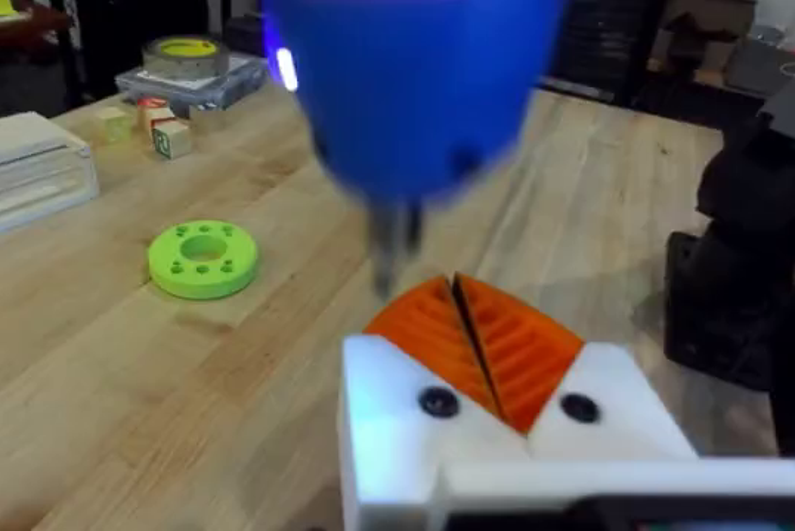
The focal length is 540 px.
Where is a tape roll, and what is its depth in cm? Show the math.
Pixel: (181, 58)
Edge pixels: (144, 58), (228, 58)
Span in pixels = 228 - 144 = 84 px
Actual span ≈ 10.9 cm
Depth = focal length * actual span / span in pixels = 540 * 10.9 / 84 = 70.1 cm
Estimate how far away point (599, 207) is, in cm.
58.6
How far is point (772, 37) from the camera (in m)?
1.491
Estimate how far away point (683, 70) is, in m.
1.665
